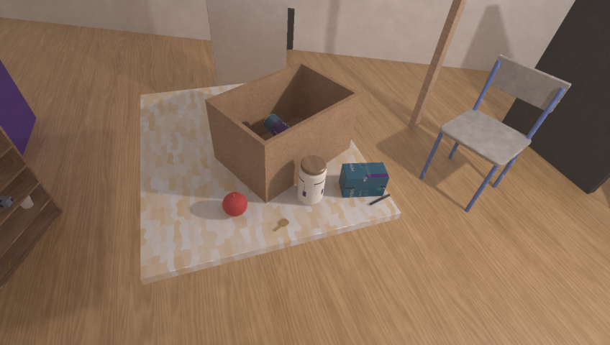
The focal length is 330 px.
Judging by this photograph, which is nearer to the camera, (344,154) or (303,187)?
(303,187)

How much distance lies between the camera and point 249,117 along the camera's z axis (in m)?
1.07

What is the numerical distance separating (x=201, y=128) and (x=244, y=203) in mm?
431

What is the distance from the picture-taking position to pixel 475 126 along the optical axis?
84.53 inches

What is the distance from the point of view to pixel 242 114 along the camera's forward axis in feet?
3.41

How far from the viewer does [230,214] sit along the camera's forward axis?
0.88 meters

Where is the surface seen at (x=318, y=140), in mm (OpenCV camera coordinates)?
(39, -95, 971)

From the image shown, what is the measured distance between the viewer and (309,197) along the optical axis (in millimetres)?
930

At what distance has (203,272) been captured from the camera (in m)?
1.79

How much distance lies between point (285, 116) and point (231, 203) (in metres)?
0.46

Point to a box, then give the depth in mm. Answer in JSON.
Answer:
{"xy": [363, 180], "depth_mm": 942}

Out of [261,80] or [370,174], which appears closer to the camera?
[370,174]

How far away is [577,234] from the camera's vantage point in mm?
2152

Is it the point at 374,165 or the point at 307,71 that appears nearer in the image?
the point at 374,165

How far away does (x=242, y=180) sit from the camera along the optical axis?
1001mm

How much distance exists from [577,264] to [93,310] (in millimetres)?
2721

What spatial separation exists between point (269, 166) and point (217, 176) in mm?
237

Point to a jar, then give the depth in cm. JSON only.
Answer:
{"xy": [311, 180], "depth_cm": 88.0}

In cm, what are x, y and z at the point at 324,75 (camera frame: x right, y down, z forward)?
(6.2, -31.3, 106.2)
